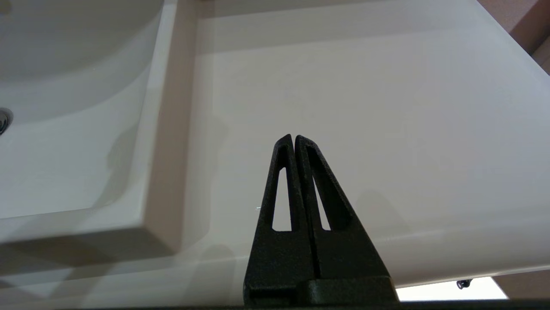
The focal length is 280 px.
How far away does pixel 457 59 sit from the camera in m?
0.300

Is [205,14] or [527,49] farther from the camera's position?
[527,49]

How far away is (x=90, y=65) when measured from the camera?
38.4 centimetres

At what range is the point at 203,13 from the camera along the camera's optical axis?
0.376 m

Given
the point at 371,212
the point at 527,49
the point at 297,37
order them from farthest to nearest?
the point at 527,49 → the point at 297,37 → the point at 371,212

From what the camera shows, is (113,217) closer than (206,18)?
Yes

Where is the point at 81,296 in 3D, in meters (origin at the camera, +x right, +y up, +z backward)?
(-0.139, -0.099, -0.195)

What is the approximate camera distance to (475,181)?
226 mm

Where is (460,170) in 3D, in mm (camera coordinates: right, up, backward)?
(156, -12, -232)

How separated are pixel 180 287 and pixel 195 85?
0.663 ft

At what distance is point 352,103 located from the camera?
277 millimetres

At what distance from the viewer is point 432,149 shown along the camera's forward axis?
0.244 m

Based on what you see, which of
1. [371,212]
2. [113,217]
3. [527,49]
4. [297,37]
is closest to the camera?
[113,217]

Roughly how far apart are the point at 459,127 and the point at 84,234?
12.10 inches

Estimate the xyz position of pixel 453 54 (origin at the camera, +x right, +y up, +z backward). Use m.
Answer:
(0.196, 0.112, -0.304)

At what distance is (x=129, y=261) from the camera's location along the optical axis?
0.675 feet

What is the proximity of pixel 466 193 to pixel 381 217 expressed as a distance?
0.073 metres

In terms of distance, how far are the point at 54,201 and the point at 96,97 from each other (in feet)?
0.478

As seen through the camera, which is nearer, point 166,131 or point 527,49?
point 166,131

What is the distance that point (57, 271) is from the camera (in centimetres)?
20.5

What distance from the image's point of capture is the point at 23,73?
0.387 metres

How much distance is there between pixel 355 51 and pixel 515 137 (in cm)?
17.6

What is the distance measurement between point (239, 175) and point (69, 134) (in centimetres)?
22.8
